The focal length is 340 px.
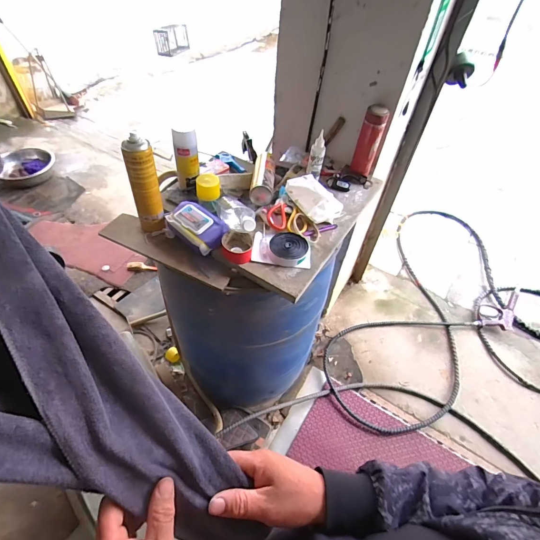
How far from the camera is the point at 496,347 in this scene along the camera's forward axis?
1788mm

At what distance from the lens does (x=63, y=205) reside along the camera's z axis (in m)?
2.35

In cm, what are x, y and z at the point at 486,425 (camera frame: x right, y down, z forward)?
(100.7, 72.0, 154.9)

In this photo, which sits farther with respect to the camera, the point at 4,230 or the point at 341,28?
the point at 341,28

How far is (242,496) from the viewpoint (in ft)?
1.19

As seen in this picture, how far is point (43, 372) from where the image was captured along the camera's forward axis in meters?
0.32

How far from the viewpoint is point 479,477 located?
1.320 feet

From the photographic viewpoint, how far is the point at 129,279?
1980 mm

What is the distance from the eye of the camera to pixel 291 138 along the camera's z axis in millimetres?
1187

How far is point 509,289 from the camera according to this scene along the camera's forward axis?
2020 mm

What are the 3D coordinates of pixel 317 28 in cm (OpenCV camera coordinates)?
(12.7, -64.7, 90.2)

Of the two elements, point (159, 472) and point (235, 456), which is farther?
point (235, 456)

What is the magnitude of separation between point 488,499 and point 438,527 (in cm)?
12.5

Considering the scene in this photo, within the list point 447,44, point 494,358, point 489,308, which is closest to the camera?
point 447,44

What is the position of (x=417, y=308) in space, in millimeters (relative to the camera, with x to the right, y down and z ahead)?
(867, 227, 1974)

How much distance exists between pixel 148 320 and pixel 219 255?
111.4 centimetres

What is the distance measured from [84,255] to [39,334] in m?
1.99

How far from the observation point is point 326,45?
924 mm

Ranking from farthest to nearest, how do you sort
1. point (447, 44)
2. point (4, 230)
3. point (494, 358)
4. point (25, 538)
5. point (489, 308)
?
point (489, 308) → point (494, 358) → point (25, 538) → point (447, 44) → point (4, 230)

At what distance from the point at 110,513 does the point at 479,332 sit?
6.576 ft

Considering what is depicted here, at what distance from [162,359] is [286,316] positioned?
997 millimetres

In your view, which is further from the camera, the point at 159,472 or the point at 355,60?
the point at 355,60

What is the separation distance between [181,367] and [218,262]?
3.158ft
